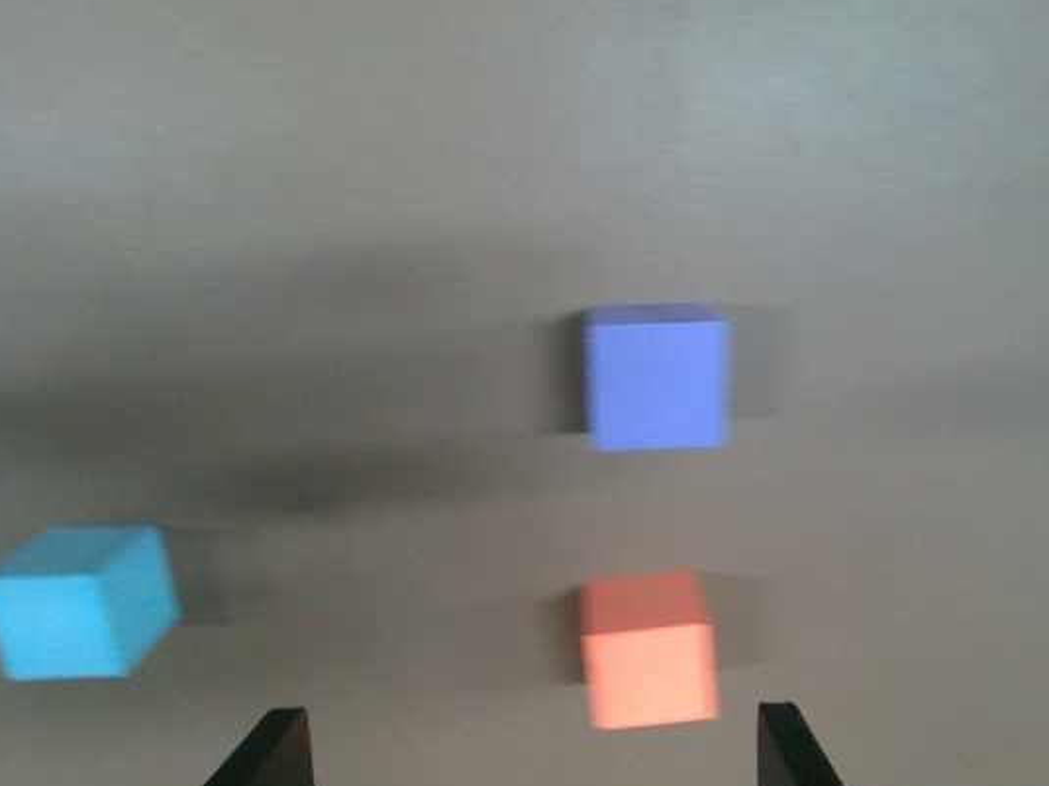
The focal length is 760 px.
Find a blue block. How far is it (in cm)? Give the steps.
Location: (655, 359)
Edges: (587, 377), (728, 377)
Size in the image = 728 − 587 = 141 px
True size ≈ 6.4 cm
Depth = focal length × true size ÷ size in the image = 760 × 6.4 ÷ 141 = 34.5 cm
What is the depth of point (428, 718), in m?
0.479
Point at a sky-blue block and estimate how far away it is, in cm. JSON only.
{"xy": [81, 604], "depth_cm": 38.4}
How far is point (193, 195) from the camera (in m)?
0.372
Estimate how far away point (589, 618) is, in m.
0.409
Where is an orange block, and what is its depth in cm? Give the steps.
Location: (648, 639)
Edges: (640, 575), (657, 725)
Size in the image = √((657 − 640)² + (725 − 575)²) = 151 px
True size ≈ 8.2 cm
Depth = focal length × true size ÷ size in the image = 760 × 8.2 ÷ 151 = 41.3 cm
